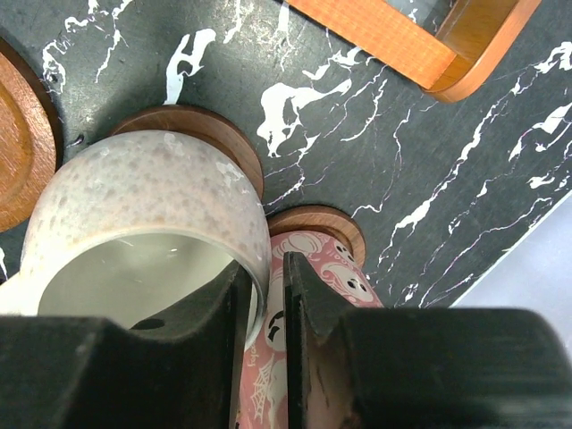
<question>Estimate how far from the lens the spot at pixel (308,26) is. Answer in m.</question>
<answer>Roughly 0.167 m</answer>
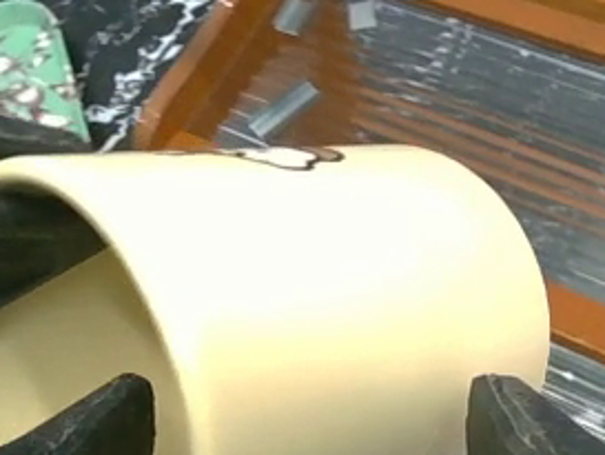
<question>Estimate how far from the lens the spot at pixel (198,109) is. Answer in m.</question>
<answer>Roughly 0.411 m</answer>
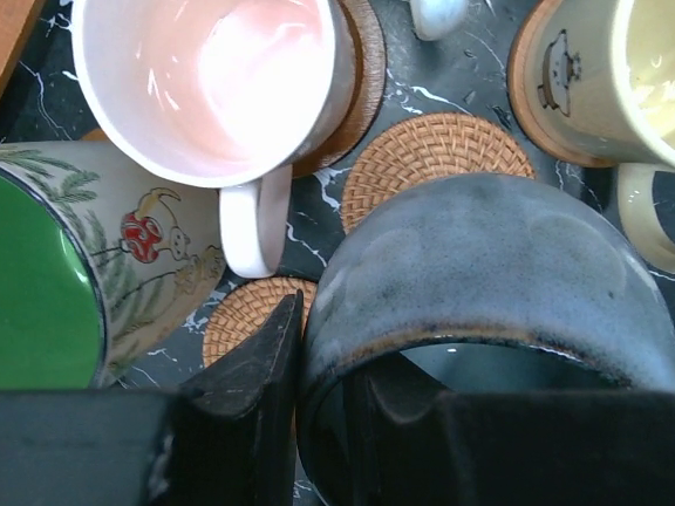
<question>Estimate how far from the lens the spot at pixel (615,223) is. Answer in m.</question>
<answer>Roughly 0.231 m</answer>
